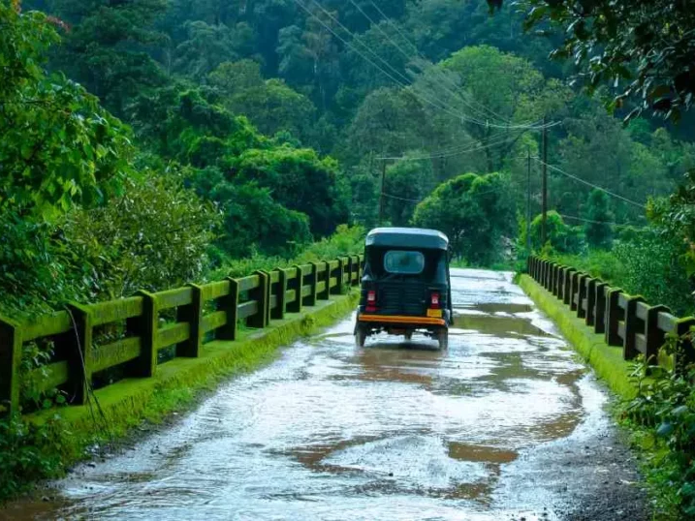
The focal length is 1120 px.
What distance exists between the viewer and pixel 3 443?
7.56m

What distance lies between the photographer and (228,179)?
185 feet

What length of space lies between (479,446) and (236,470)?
7.34 feet

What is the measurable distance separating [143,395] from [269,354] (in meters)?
5.70

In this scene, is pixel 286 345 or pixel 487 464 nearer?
pixel 487 464

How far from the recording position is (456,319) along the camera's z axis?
2541 centimetres

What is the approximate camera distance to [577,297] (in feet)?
76.9

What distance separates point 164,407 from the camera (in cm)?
1079

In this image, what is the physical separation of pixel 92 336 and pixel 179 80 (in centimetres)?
5363

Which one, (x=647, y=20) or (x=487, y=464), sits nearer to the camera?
(x=647, y=20)

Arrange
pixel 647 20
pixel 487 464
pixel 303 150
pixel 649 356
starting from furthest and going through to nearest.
pixel 303 150 > pixel 649 356 > pixel 487 464 > pixel 647 20

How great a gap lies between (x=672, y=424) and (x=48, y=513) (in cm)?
399

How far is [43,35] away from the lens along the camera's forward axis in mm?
8298

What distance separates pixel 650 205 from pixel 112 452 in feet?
16.7

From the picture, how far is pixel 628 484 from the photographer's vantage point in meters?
8.09

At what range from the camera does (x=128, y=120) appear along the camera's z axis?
57.9 m

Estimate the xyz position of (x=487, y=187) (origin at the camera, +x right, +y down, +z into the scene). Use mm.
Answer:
(9942, -5214, 79254)

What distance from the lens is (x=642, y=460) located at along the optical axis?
29.1 feet

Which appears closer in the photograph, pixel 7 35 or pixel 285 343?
pixel 7 35

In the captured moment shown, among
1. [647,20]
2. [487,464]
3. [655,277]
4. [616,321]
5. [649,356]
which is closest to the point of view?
[647,20]

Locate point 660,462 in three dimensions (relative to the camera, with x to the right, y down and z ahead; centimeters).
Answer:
(230, 149, 812)

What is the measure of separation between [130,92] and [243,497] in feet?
173

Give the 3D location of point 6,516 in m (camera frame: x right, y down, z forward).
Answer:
(-2.06, 1.55, 6.85)
